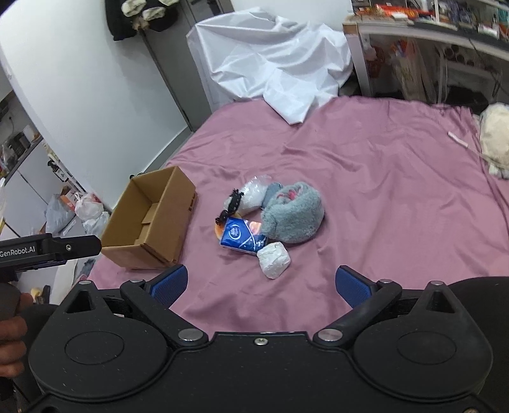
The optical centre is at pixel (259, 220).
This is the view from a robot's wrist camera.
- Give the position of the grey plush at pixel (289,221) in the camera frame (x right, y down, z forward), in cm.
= (3.9, 1.7, 32.8)
